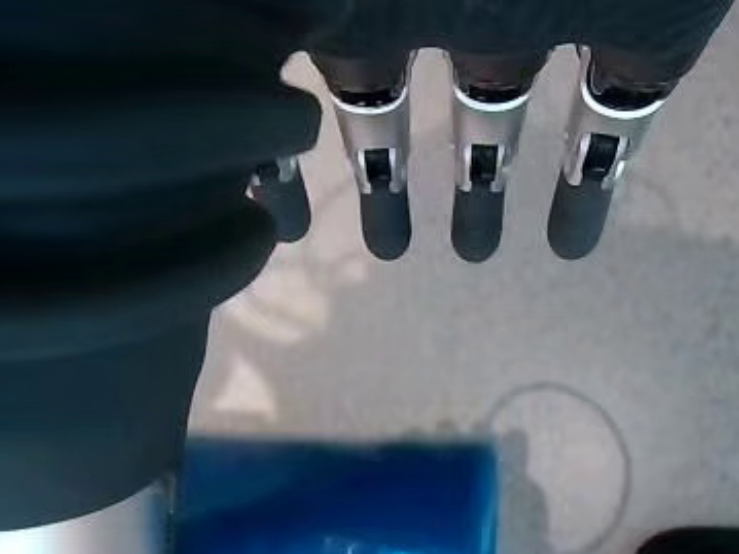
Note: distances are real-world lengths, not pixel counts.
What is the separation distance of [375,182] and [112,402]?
0.13 m

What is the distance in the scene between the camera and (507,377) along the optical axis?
436 millimetres

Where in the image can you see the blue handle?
[344, 522]

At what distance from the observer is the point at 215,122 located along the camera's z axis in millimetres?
60

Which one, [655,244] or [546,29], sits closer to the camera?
[546,29]

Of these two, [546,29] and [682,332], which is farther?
[682,332]

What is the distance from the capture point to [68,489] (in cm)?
8.1

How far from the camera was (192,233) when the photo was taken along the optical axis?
0.06 metres

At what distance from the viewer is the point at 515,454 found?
0.42 metres

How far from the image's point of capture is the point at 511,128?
174mm

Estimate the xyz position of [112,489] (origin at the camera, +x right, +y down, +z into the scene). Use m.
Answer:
(-0.034, 0.028, 0.085)

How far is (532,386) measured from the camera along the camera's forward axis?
43.1 centimetres

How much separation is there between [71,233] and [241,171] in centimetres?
1.9

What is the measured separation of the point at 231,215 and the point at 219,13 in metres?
0.02

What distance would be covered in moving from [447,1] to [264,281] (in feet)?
1.36

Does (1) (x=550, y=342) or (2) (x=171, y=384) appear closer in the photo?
(2) (x=171, y=384)

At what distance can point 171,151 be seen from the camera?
0.06 m

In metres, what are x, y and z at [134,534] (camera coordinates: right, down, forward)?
(-0.037, 0.040, 0.099)
